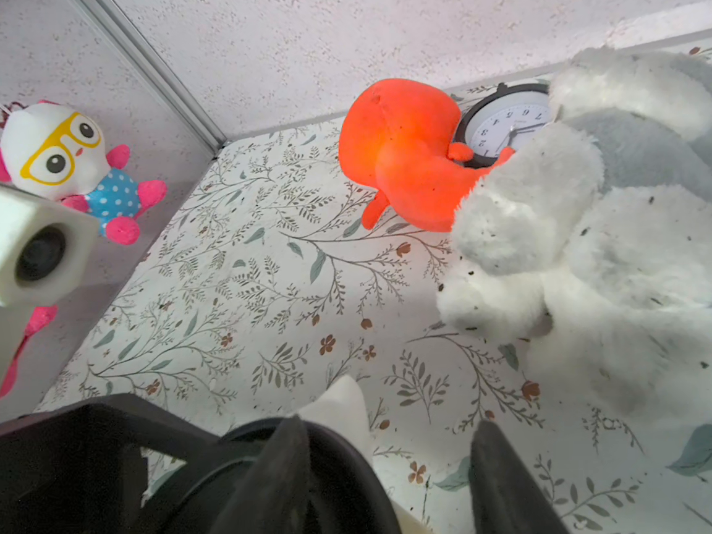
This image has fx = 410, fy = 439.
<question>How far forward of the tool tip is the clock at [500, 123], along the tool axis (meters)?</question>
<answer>0.340 m.</answer>
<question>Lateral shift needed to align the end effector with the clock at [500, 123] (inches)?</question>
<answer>Right: 4.1 in.</answer>
